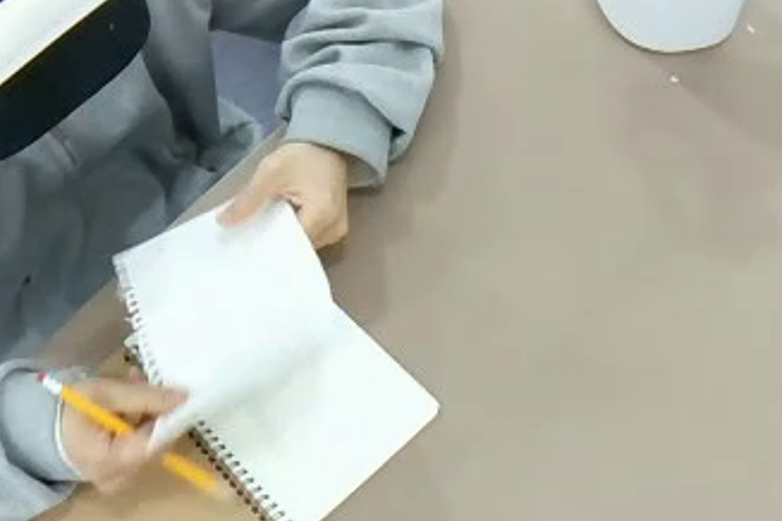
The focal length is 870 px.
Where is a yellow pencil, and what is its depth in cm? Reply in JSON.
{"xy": [182, 467], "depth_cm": 61.2}
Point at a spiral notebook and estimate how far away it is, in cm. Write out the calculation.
Location: (300, 407)
Edge pixels: (156, 237), (349, 493)
Apparent size = √((349 − 156)² + (493 − 237)²) = 321 px
Physical size ≈ 23.4 cm
Distance = focal length × physical size / apparent size = 870 × 23.4 / 321 = 63.4 cm
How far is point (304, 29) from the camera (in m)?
0.669
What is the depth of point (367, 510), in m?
0.598
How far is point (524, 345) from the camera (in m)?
0.617
